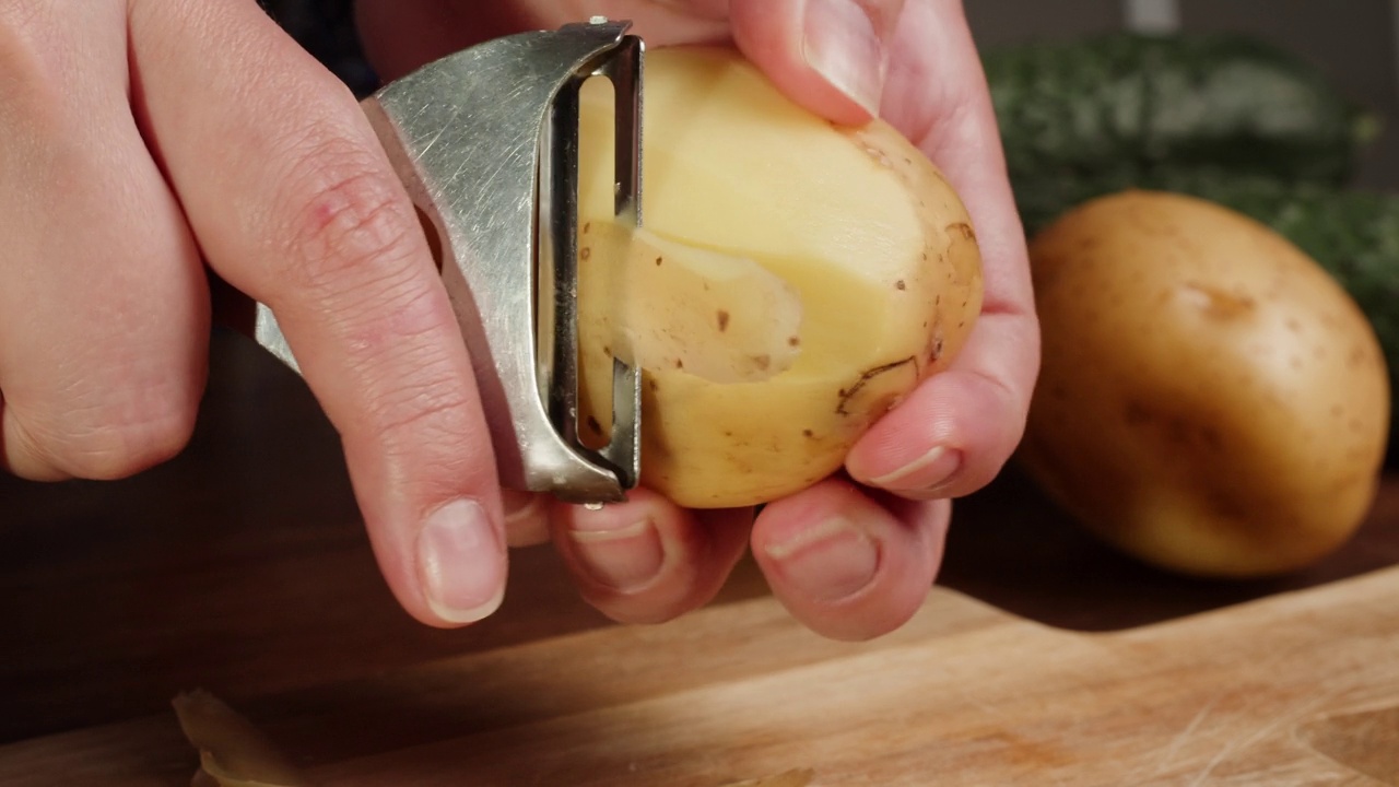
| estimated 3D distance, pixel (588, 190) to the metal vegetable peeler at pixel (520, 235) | 1.4 cm |
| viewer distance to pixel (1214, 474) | 33.1 cm |
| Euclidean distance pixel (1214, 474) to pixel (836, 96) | 12.1 cm |
